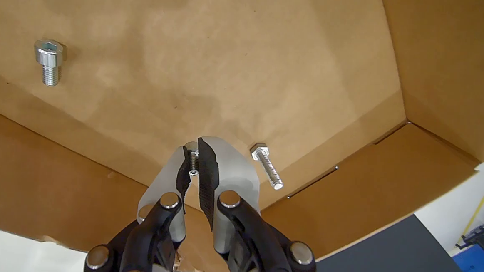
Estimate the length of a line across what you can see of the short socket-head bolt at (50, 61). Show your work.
True size: about 2.3 cm
Opposite edges: (50, 39), (50, 86)
Apparent size = 86 - 39 = 47 px
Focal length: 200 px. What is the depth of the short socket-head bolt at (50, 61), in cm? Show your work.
Depth = focal length * true size / apparent size = 200 * 2.3 / 47 = 9.8 cm
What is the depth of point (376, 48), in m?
0.123
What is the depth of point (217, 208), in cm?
8.5
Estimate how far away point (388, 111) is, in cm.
15.9
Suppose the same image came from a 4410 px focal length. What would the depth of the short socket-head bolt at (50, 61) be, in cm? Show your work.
Depth = focal length * true size / apparent size = 4410 * 2.3 / 47 = 215.8 cm
